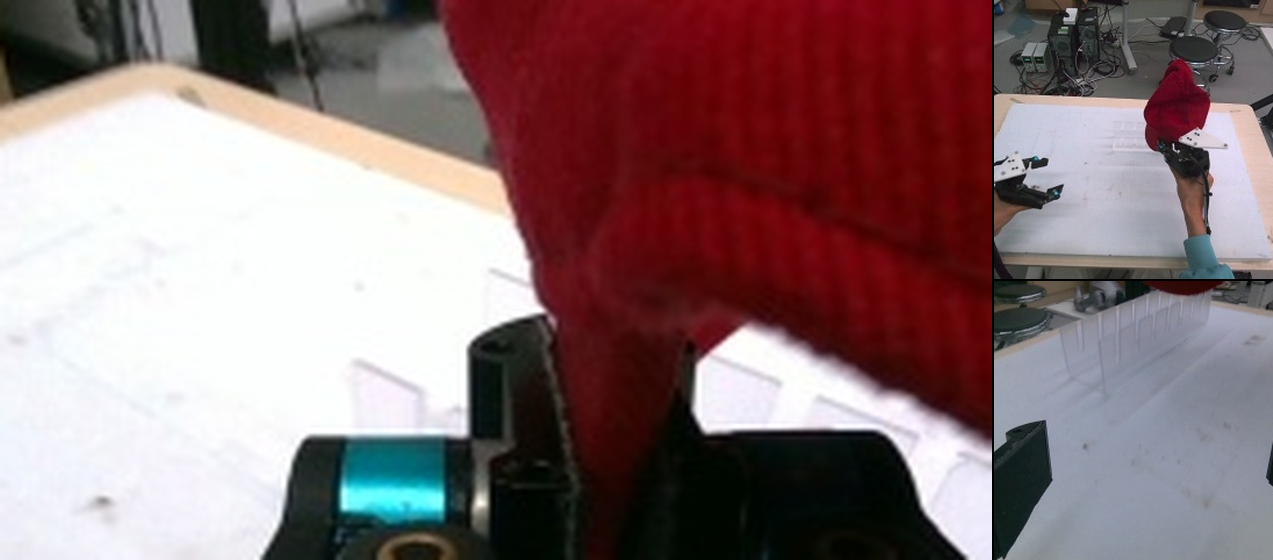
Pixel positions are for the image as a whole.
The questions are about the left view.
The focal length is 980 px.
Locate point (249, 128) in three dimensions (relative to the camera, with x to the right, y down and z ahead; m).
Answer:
(-0.147, -0.090, 0.585)

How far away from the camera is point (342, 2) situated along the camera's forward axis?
2.473m

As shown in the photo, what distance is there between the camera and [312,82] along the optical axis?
2.055 metres

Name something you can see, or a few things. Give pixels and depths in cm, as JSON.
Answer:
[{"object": "red knit", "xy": [980, 164], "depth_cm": 4.8}]

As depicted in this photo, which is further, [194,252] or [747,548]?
[194,252]

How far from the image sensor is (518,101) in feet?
0.284

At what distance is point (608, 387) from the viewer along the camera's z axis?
3.24 inches

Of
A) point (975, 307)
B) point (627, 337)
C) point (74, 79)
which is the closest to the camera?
point (975, 307)

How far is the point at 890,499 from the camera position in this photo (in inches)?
3.17

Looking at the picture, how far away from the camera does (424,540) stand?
7.3 cm

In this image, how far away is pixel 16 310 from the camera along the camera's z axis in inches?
16.37

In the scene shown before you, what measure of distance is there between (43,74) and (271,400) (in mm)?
1991

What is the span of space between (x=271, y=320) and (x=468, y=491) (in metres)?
0.342

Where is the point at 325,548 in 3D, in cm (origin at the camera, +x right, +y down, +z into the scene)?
(-1.4, 2.3, 8.1)

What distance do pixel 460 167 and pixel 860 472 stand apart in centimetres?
49.6

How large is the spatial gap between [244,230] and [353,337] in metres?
0.112

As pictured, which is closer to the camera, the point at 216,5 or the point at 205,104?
the point at 205,104

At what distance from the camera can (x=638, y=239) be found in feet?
0.200
